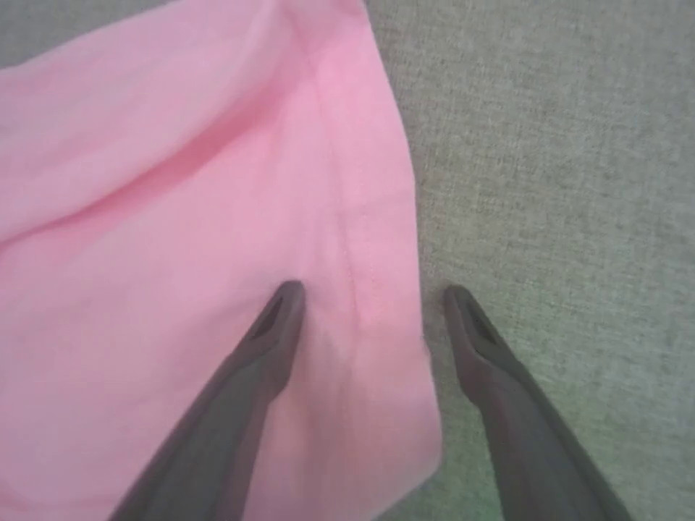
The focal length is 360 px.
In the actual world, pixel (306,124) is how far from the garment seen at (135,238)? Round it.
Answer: About 7 cm.
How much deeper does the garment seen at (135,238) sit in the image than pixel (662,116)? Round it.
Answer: About 3 cm.
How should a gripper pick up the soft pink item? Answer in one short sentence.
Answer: Pinch it gently at its edge and lift slowly so it doesn't slip or snag.
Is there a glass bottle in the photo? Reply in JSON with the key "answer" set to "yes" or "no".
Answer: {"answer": "no"}
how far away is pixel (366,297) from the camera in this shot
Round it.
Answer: About 10 cm.
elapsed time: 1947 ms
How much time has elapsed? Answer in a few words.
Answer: 1947 ms
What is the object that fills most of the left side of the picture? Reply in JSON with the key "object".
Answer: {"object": "pink cloth"}
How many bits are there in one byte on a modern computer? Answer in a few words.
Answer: Eight bits
